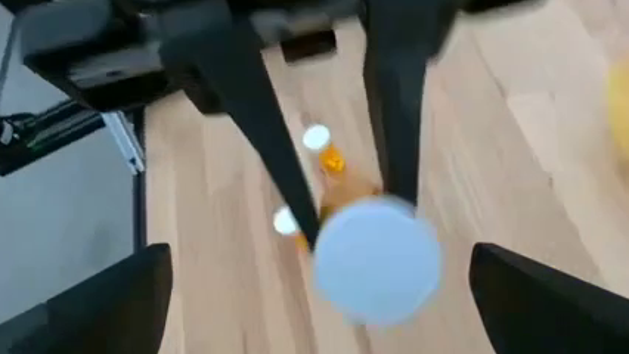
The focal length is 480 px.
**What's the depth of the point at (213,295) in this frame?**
around 19.2 inches

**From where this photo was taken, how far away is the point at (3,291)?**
around 68.6 inches

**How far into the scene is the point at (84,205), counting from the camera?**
around 70.9 inches

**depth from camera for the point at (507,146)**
around 17.7 inches

